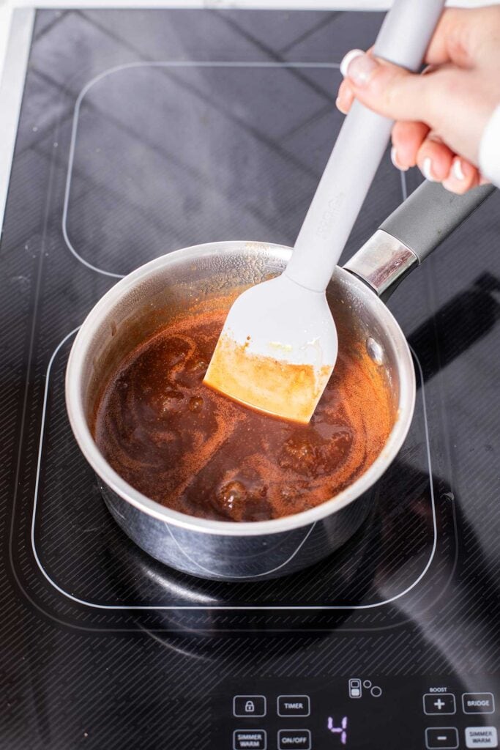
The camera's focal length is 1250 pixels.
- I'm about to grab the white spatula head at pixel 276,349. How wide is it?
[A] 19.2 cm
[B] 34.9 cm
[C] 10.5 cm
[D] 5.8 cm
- [D] 5.8 cm
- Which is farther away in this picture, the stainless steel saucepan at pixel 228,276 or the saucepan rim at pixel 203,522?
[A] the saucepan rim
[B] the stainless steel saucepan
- [B] the stainless steel saucepan
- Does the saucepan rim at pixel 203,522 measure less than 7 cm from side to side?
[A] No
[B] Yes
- [A] No
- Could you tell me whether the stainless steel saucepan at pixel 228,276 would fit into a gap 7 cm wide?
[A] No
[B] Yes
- [A] No
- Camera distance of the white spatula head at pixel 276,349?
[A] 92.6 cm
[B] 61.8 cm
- [B] 61.8 cm
